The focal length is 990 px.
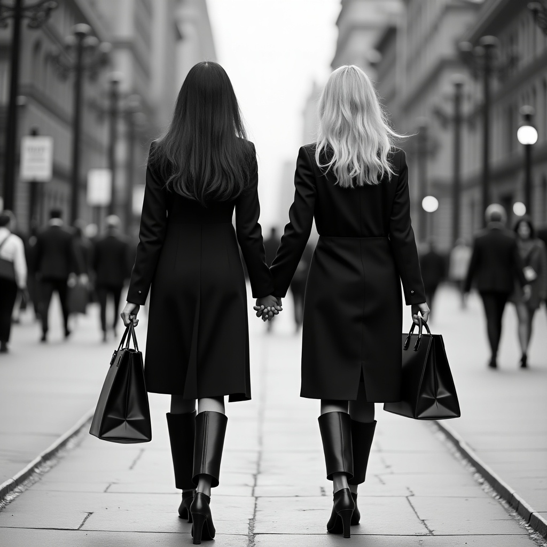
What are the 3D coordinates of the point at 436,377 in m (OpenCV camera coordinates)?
(0.73, 0.47, 4.45)

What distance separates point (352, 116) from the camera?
15.1 feet

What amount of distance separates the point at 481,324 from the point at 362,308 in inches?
624

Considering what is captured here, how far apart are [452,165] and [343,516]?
5977 cm

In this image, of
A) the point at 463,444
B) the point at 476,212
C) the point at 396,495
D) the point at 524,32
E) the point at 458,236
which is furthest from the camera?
the point at 476,212

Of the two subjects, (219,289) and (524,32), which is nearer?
(219,289)

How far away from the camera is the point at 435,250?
20766mm

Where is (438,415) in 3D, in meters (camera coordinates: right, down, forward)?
(0.73, 0.63, 4.38)

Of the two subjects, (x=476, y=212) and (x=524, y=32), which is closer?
(x=524, y=32)

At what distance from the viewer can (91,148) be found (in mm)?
63125

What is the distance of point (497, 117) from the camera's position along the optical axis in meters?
50.7

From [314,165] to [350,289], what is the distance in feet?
1.98

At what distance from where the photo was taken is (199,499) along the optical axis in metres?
4.16

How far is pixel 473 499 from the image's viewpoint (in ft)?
17.2

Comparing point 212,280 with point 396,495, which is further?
point 396,495

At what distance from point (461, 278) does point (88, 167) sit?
39094 millimetres

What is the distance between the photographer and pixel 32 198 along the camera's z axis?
2228 centimetres

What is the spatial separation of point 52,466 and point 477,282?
688cm

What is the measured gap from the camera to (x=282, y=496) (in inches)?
207

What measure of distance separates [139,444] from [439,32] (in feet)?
202

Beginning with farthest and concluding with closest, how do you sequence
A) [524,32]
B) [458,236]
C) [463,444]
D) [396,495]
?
1. [524,32]
2. [458,236]
3. [463,444]
4. [396,495]

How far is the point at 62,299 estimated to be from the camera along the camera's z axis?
14781mm

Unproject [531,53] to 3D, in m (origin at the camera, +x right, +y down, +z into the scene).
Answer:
(11.29, -9.65, 43.31)
